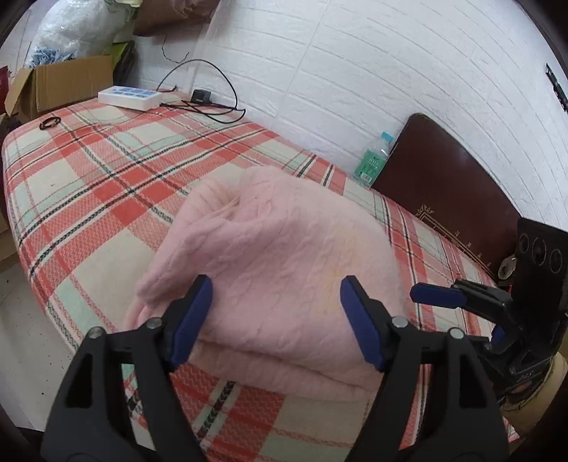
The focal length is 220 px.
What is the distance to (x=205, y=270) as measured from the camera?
0.384 ft

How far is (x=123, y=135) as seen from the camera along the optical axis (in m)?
0.336

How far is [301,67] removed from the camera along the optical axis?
519 mm

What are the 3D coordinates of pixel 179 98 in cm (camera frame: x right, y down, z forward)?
(-33.5, -43.8, 61.2)

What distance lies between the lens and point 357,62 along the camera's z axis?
0.455m

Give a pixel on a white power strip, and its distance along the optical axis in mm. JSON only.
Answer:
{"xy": [130, 98], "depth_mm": 437}

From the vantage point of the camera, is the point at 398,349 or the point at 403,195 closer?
the point at 398,349

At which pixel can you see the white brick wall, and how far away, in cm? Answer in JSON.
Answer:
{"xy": [373, 71], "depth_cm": 45.2}

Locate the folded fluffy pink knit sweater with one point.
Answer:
[277,263]

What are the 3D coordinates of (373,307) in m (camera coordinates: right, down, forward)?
(0.043, 0.036, 0.085)

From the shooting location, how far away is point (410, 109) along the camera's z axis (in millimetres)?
462

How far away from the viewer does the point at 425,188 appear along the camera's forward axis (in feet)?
1.727

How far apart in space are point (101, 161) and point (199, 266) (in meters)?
0.304

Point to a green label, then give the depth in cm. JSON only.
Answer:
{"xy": [373, 162], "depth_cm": 53.3}

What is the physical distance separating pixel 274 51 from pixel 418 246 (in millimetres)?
664

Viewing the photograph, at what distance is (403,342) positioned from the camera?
0.202 feet

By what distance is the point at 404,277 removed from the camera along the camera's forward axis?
30.3 centimetres

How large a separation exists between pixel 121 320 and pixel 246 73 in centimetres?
72.3

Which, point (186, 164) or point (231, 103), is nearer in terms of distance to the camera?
point (186, 164)

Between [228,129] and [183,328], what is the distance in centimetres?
53.6

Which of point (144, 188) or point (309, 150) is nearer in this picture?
point (144, 188)
